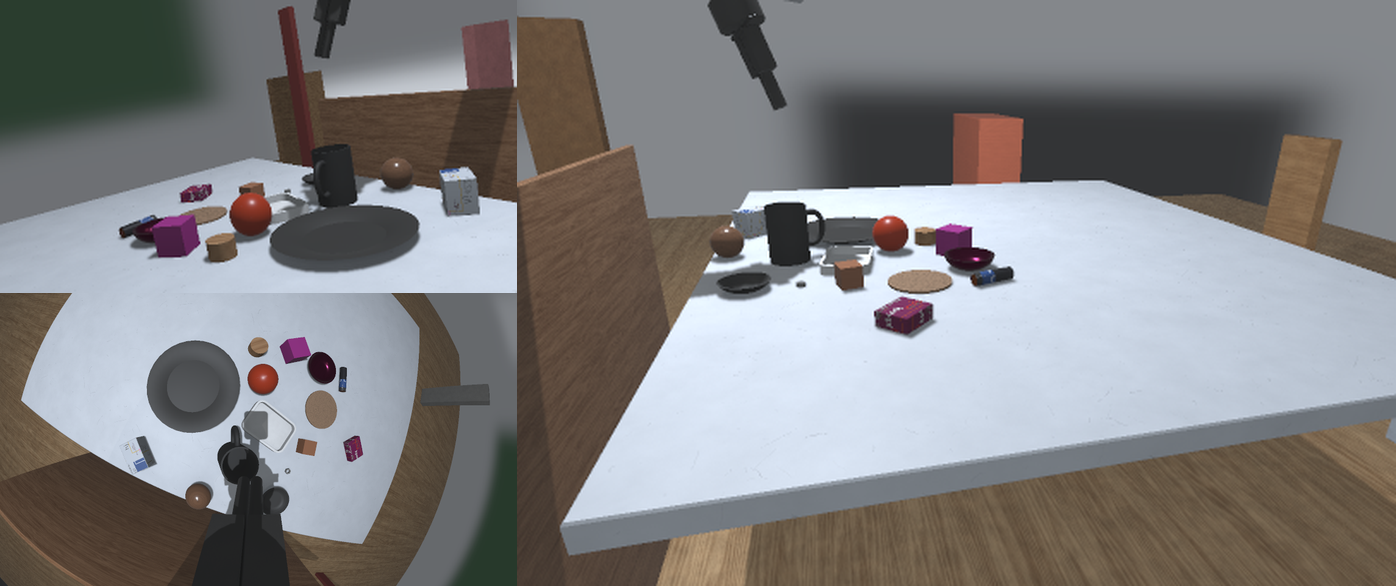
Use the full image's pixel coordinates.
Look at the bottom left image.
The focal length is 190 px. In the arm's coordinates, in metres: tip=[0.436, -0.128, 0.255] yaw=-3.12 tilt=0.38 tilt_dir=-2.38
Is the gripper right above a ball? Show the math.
Ball: at (198, 496)
Where the gripper would land: (224, 449)
Gap right in the picture: about -0.063 m
Gap up in the picture: about -0.086 m
Picture right, in the arm's axes = (cos(yaw), sin(yaw)) = (cos(-3.12), sin(-3.12)) = (-1.000, -0.022)
Picture up, in the arm's axes = (-sin(yaw), cos(yaw)) = (0.022, -1.000)
Move = gap right * picture right + gap up * picture up = -0.063 * (-1.000, -0.022) + (-0.086) * (0.022, -1.000) = (0.061, 0.087) m
Target = tip + move = (0.436, -0.128) + (0.061, 0.087) = (0.497, -0.041) m
Distance to move = sqrt(0.061^2 + 0.087^2) = 0.106 m
Lined up (within 0.02 m)? 0.106 >= 0.02, so no
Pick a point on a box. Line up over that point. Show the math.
Box: at (137, 454)
Where the gripper would land: (224, 449)
Gap right in the picture: about -0.181 m
Gap up in the picture: about 0.004 m
Picture right, in the arm's axes = (cos(yaw), sin(yaw)) = (cos(-3.12), sin(-3.12)) = (-1.000, -0.022)
Picture up, in the arm's axes = (-sin(yaw), cos(yaw)) = (0.022, -1.000)
Move = gap right * picture right + gap up * picture up = -0.181 * (-1.000, -0.022) + 0.004 * (0.022, -1.000) = (0.181, 0.000) m
Target = tip + move = (0.436, -0.128) + (0.181, 0.000) = (0.617, -0.128) m
Distance to move = sqrt(0.181^2 + 0.000^2) = 0.181 m
Lined up before moving (within 0.02 m)? 0.181 >= 0.02, so no
